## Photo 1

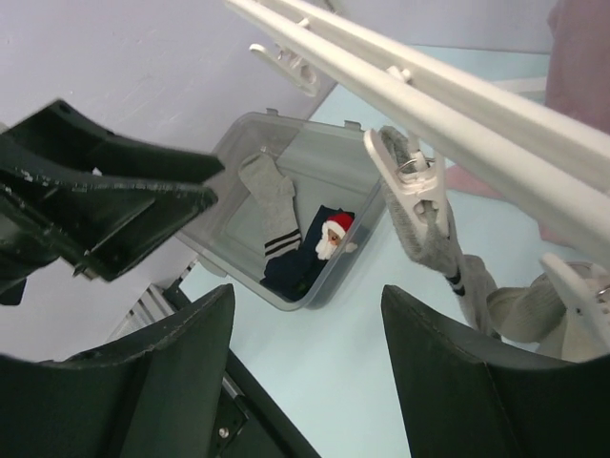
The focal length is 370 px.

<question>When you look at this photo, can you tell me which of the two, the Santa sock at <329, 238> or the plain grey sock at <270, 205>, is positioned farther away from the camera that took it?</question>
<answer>The plain grey sock</answer>
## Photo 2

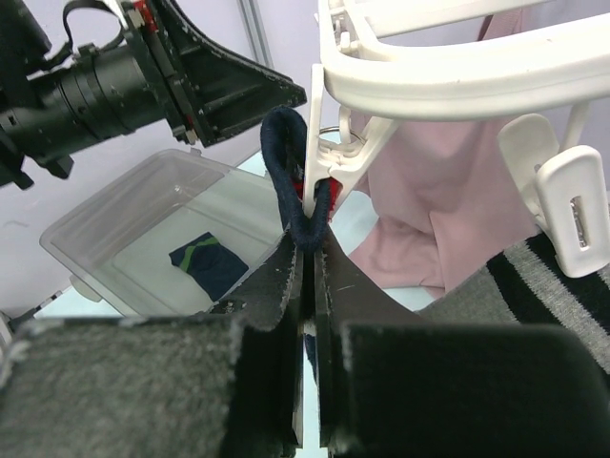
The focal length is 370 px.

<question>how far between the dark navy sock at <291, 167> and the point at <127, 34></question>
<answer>Approx. 0.177 m</answer>
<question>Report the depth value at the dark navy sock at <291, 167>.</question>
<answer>Approx. 0.147 m</answer>
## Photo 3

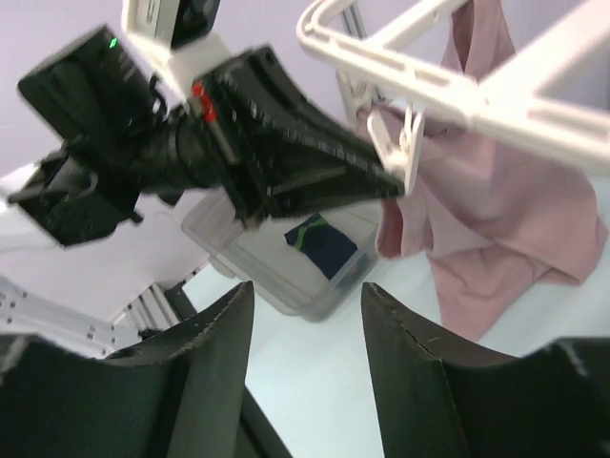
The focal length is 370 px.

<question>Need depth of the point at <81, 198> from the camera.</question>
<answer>Approx. 0.277 m</answer>
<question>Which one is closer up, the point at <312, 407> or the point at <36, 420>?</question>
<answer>The point at <36, 420></answer>
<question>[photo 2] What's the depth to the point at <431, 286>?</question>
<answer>Approx. 0.547 m</answer>
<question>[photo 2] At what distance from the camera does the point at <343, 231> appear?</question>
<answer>Approx. 0.704 m</answer>
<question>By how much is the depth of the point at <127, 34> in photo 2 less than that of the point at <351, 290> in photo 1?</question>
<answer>0.340 m</answer>
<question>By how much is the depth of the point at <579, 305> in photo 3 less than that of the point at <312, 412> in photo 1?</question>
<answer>0.092 m</answer>
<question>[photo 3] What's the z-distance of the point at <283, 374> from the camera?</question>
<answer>Approx. 0.540 m</answer>
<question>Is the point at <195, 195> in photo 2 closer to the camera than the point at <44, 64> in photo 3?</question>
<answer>No</answer>
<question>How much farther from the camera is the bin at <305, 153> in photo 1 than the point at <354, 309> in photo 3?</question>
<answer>0.183 m</answer>
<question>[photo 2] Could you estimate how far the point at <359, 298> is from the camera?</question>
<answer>Approx. 0.082 m</answer>
